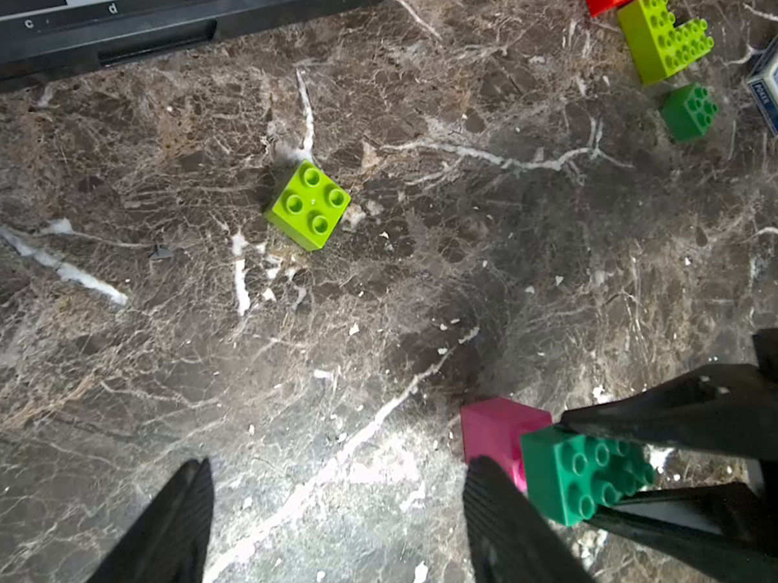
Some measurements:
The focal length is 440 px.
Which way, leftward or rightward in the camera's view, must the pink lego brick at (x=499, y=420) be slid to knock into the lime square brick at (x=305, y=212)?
Leftward
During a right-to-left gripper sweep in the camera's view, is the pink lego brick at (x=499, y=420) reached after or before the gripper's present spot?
Before
